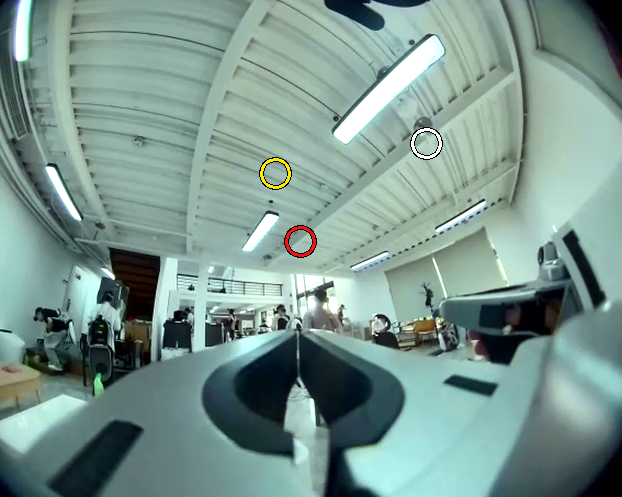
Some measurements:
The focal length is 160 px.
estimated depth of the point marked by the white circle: 143 cm
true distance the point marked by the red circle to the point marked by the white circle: 241 cm
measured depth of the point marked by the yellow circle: 185 cm
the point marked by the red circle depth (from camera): 305 cm
